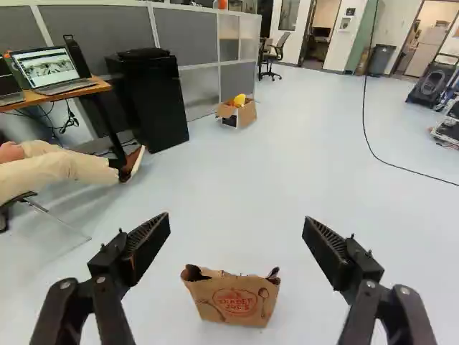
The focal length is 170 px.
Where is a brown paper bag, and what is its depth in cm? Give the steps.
Pixel: (228, 298)
Edges: (191, 294), (276, 297)
Apparent size = √((276 − 191)² + (297 − 294)²) = 85 px
Actual size ≈ 31.7 cm
Depth = focal length × actual size / apparent size = 170 × 31.7 / 85 = 63.4 cm
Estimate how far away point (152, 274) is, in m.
0.911
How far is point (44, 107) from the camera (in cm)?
121.6
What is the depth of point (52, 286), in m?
0.094
